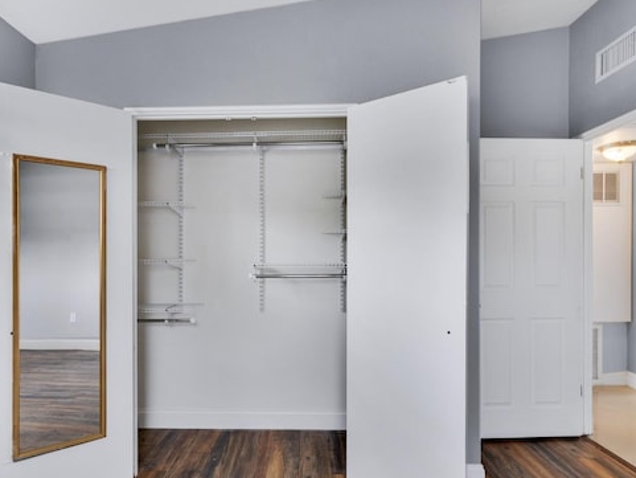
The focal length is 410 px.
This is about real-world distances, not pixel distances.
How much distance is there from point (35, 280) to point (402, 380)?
76.9 inches

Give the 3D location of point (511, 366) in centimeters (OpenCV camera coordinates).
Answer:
(139, 93, 302)

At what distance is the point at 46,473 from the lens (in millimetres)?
1961

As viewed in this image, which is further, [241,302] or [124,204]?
[241,302]

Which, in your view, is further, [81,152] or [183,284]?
[183,284]

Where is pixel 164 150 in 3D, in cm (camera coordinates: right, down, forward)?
(-121, -69, 313)

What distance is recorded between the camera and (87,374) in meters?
2.15

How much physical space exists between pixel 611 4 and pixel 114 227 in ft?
11.4

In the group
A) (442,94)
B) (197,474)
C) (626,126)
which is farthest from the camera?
(626,126)

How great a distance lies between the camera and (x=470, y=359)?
238 cm

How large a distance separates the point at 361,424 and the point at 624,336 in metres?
3.45

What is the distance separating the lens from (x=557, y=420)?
303 cm

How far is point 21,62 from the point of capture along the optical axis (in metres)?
2.30

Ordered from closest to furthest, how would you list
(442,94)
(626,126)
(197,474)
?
(442,94)
(197,474)
(626,126)

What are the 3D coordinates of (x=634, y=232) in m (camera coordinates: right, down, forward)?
(3.04, -0.06, 4.15)

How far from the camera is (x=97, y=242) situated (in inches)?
85.8

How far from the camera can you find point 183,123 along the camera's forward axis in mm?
3187

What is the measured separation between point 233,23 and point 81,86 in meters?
1.01

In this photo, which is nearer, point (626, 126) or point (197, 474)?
point (197, 474)

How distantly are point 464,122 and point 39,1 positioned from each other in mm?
2272

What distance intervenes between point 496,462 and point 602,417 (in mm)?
1391

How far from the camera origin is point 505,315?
3045 mm

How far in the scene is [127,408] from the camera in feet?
7.39
